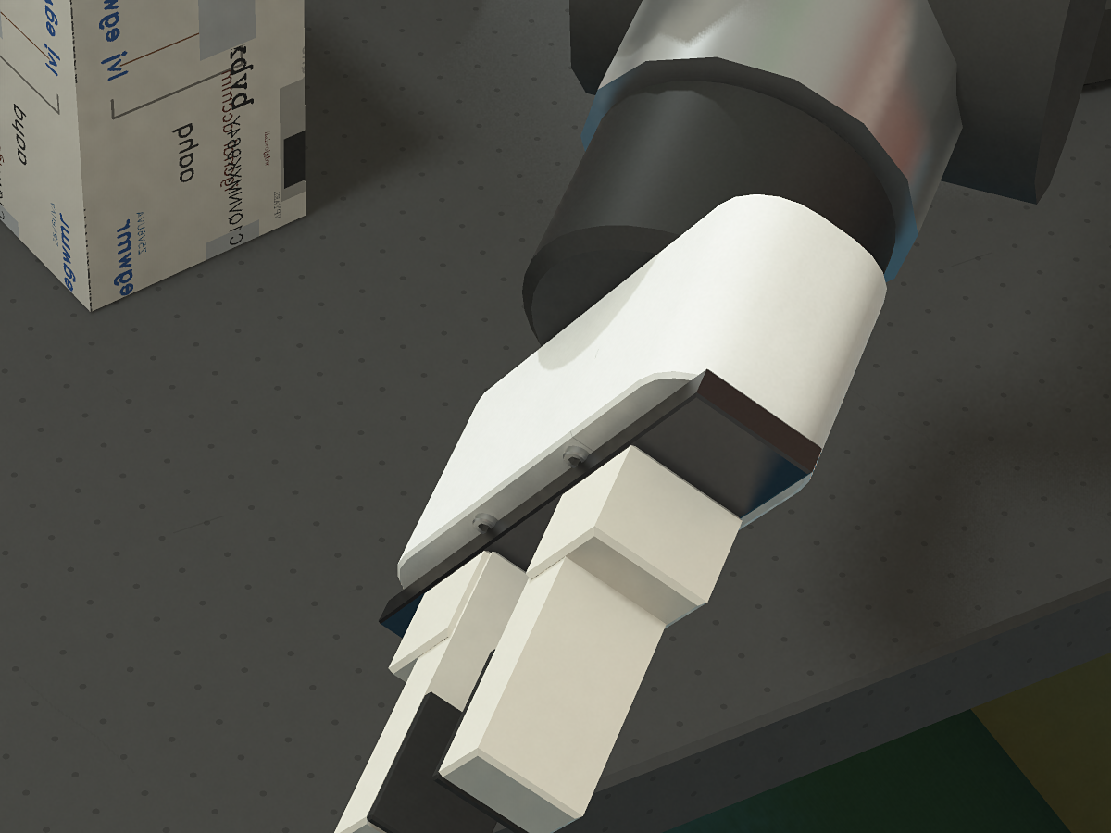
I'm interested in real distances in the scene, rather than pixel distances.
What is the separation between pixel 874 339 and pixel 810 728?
5.26 inches

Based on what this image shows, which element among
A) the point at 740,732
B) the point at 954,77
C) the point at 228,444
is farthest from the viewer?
the point at 228,444

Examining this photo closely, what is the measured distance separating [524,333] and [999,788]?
993 millimetres

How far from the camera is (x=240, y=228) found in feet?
3.063

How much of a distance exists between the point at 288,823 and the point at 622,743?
0.083m

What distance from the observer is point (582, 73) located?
0.680m

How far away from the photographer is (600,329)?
0.602 m

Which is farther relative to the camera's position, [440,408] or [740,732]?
[440,408]

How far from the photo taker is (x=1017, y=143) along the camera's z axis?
2.138 feet

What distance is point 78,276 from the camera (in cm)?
91.2

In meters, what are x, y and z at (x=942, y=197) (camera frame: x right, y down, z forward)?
(0.110, -0.062, 0.967)

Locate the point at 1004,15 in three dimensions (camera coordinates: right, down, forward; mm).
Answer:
(84, -75, 636)

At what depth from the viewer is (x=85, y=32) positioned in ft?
2.797

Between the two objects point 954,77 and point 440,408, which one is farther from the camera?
point 440,408

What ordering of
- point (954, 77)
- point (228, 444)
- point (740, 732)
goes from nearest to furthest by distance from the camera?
point (954, 77) → point (740, 732) → point (228, 444)

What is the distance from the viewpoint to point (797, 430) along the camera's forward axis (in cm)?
55.6

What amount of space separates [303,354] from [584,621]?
0.361m

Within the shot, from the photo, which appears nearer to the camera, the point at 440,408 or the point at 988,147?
the point at 988,147

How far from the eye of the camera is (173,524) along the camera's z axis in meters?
0.861

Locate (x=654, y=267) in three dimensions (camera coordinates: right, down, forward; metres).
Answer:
(0.017, -0.026, 0.596)

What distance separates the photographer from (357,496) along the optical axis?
0.871 m

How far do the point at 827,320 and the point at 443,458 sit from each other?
325 mm

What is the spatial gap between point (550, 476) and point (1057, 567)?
304 mm
